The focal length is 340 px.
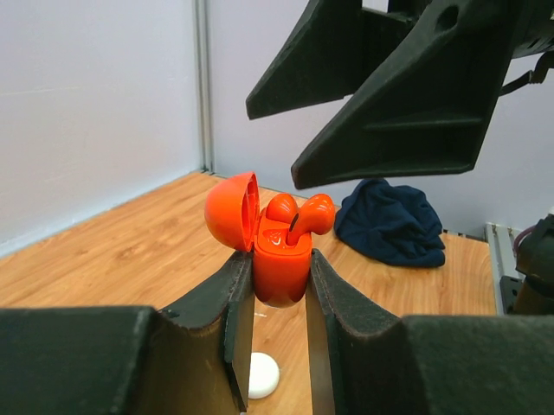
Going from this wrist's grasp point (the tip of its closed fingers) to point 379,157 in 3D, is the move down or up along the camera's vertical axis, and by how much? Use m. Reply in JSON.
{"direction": "up", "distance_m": 0.041}

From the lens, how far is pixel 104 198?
2.337ft

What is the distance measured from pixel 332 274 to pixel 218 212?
42 mm

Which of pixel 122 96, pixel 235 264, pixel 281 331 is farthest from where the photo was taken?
pixel 122 96

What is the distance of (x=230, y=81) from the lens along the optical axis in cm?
86.6

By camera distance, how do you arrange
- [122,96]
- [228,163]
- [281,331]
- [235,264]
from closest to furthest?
[235,264]
[281,331]
[122,96]
[228,163]

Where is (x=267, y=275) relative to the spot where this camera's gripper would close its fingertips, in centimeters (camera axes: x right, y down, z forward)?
(-0.4, 0.3, -3.6)

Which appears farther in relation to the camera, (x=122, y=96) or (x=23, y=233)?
(x=122, y=96)

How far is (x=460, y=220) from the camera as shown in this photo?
0.748m

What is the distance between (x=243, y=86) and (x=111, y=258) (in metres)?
0.532

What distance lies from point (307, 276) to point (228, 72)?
843mm

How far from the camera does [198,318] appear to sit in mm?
71

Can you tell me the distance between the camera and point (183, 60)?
32.21 inches

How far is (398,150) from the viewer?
147mm

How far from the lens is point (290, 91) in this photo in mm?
203

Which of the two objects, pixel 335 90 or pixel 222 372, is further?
pixel 335 90

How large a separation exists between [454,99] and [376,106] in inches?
1.42

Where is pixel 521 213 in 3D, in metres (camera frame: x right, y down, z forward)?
(0.493, 0.005, 0.689)

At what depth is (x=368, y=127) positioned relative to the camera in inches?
5.31

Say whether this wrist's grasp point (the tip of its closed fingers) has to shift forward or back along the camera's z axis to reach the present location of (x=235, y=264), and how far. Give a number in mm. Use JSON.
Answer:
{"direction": "back", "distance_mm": 32}

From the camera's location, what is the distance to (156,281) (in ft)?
1.639

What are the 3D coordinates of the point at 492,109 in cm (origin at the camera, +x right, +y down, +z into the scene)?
(8.2, -4.0, 13.1)

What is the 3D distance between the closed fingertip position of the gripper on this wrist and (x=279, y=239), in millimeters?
33

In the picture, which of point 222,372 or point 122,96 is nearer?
point 222,372

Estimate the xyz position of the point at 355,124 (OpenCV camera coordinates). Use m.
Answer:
(0.029, -0.034, 0.133)

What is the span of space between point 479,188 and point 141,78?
2.481ft

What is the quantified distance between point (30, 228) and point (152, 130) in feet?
1.073
